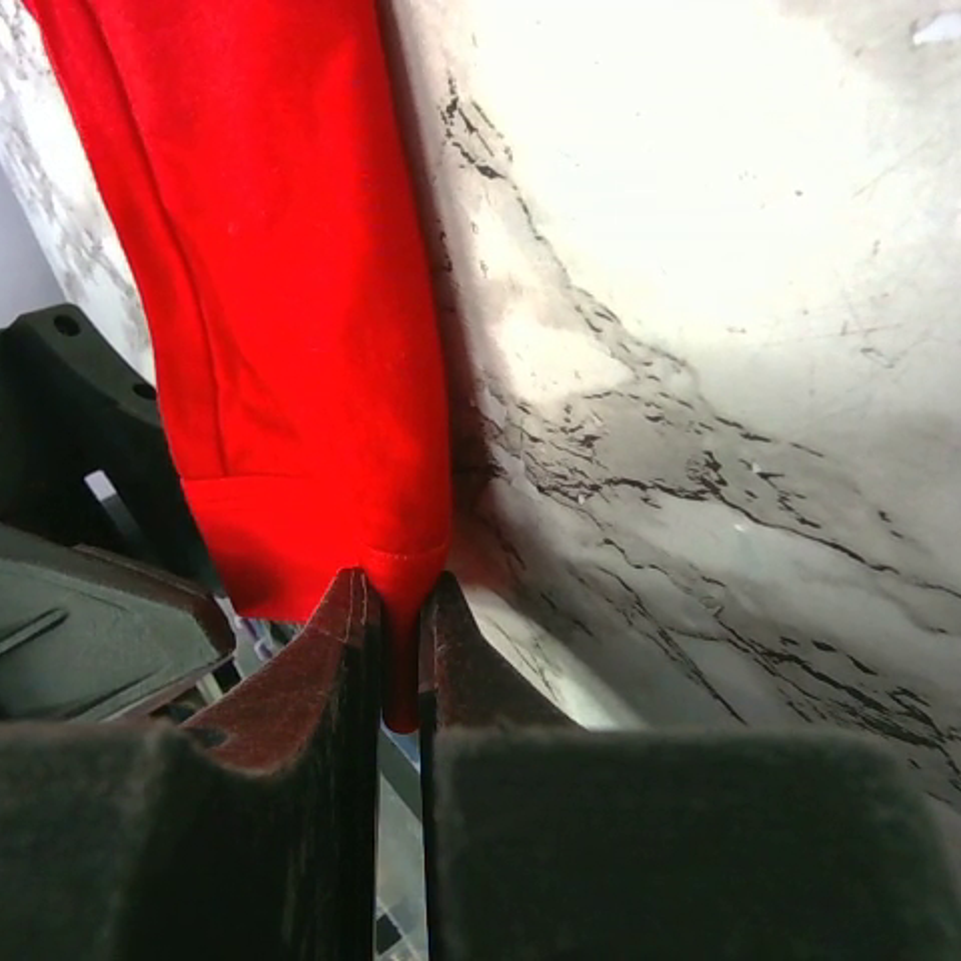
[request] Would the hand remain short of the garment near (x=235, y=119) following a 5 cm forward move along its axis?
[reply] No
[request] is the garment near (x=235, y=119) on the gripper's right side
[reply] No
